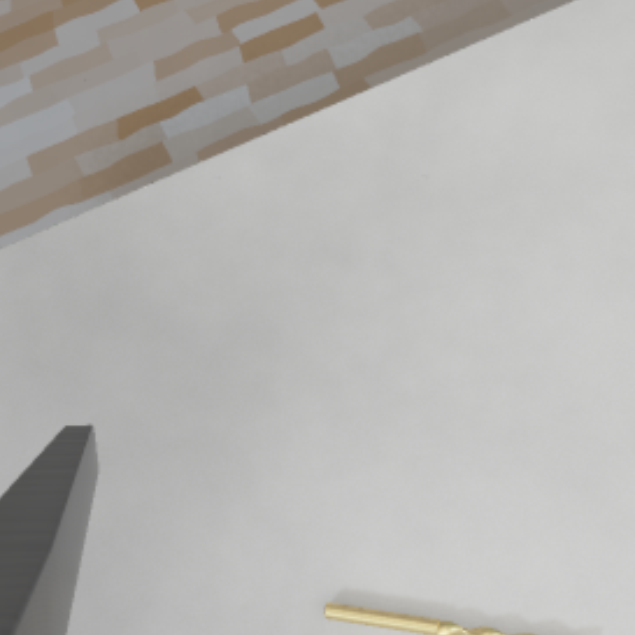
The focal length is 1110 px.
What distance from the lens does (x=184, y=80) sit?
1.31m

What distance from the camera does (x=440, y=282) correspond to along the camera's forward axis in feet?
1.10

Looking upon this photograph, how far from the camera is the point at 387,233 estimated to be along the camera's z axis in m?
0.35

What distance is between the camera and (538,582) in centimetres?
28.7

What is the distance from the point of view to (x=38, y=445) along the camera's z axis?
330 mm
